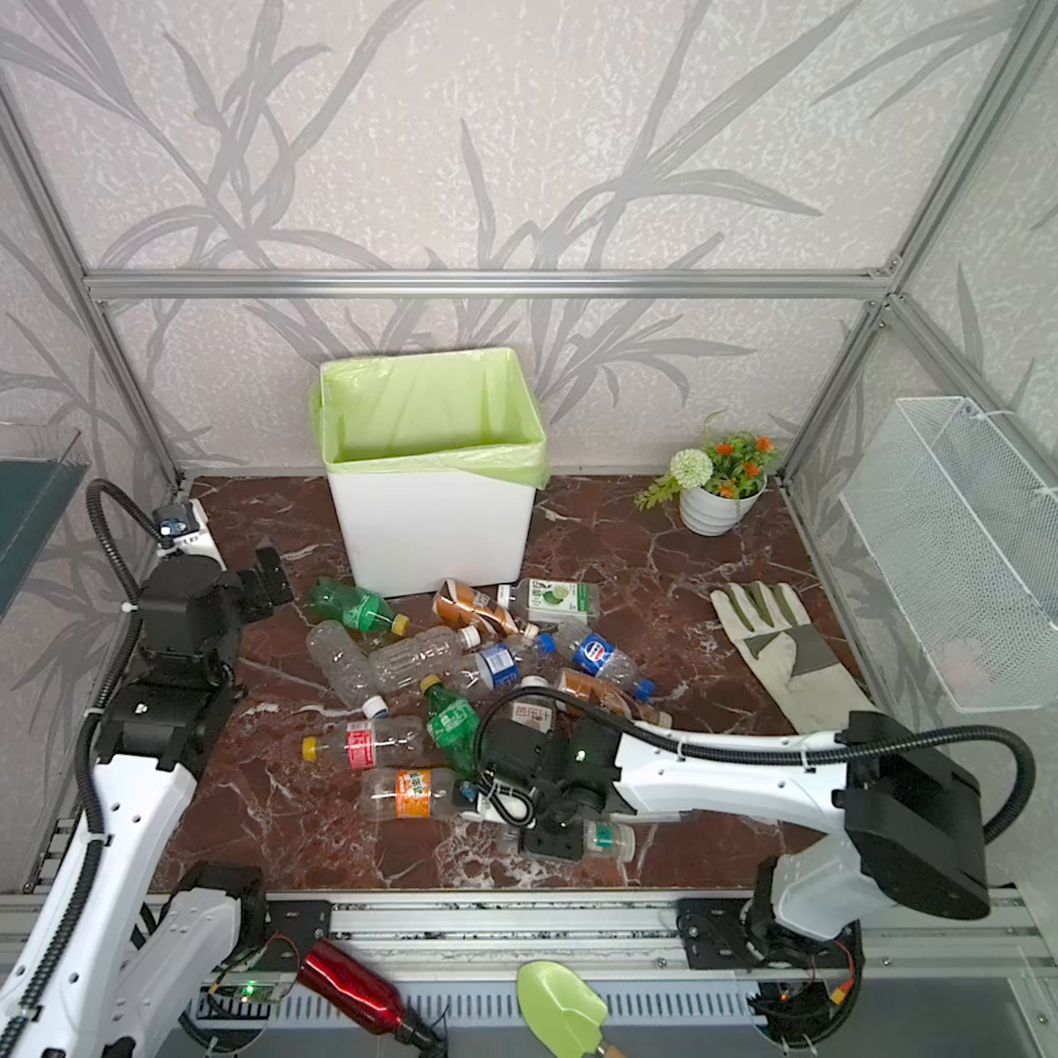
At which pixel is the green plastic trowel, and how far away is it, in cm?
(567, 1017), 70.0 cm
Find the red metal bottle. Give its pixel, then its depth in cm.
(329, 968), 70.3 cm
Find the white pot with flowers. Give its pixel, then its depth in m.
(712, 484), 1.046 m
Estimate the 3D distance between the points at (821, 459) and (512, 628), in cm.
68.9
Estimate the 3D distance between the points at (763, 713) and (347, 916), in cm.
62.8
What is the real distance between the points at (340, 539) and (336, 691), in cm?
21.6
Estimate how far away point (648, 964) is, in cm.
74.4
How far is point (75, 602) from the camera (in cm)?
98.2
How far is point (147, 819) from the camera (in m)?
0.46
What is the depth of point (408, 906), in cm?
78.4
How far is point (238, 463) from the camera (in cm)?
127.0
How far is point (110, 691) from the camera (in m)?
0.54
